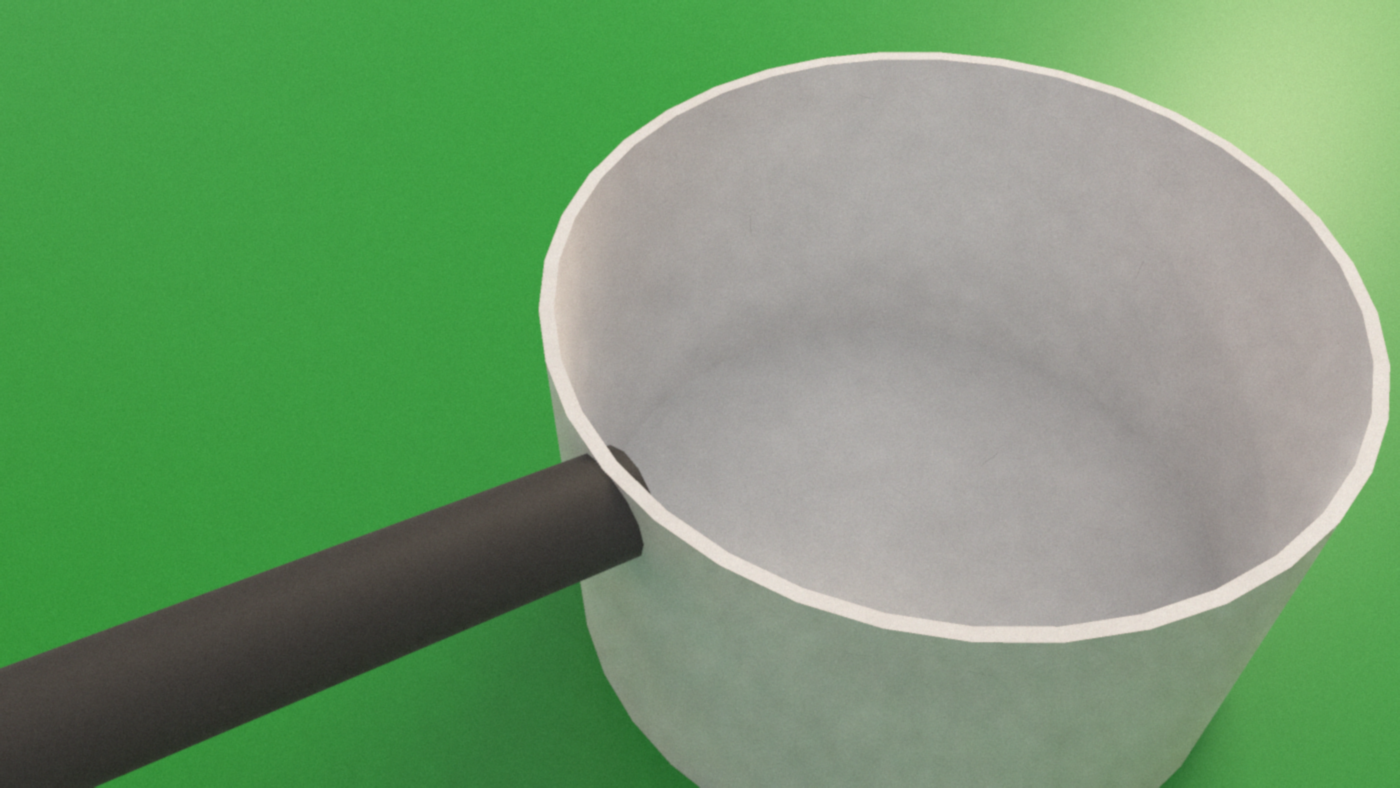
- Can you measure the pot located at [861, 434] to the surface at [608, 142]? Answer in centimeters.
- Around 15.6cm.
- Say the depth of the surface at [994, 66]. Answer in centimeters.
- 32.9cm, roughly.
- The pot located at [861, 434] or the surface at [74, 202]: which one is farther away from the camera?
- It would be the surface at [74, 202].
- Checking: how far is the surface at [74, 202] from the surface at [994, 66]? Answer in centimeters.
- Estimated: 30.0cm.
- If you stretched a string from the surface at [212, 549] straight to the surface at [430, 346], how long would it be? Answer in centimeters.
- About 8.7cm apart.
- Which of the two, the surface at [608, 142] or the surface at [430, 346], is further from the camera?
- The surface at [608, 142], it's more distant.
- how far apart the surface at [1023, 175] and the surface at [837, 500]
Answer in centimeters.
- 9.7cm
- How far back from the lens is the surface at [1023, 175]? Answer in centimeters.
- 34.7cm or so.
